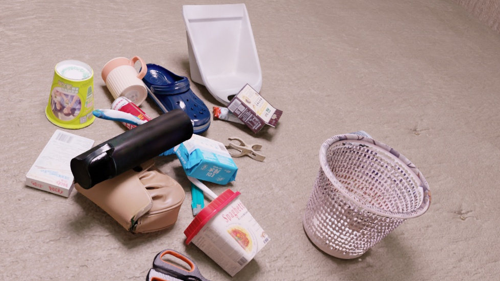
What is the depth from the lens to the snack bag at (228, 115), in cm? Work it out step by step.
Opposite edges: (213, 118), (244, 123)
Actual span parallel to the image plane ≈ 8.2 cm
Span in pixels = √((244 − 213)² + (123 − 118)²) = 31 px
Focal length ≈ 470 px
Distance from the camera = focal length × actual span / span in pixels = 470 × 8.2 / 31 = 124.3 cm
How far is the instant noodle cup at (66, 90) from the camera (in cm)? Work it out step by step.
Opposite edges: (70, 60), (70, 129)
Actual span parallel to the image plane ≈ 15.4 cm
Span in pixels = 129 − 60 = 69 px
Distance from the camera = focal length × actual span / span in pixels = 470 × 15.4 / 69 = 104.9 cm
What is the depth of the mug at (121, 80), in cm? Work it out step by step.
Opposite edges: (136, 55), (136, 105)
Actual span parallel to the image plane ≈ 12.2 cm
Span in pixels = 105 − 55 = 50 px
Distance from the camera = focal length × actual span / span in pixels = 470 × 12.2 / 50 = 114.7 cm
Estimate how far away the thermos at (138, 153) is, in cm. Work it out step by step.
Opposite edges: (73, 176), (191, 121)
Actual span parallel to the image plane ≈ 23.7 cm
Span in pixels = √((191 − 73)² + (176 − 121)²) = 130 px
Distance from the camera = focal length × actual span / span in pixels = 470 × 23.7 / 130 = 85.7 cm
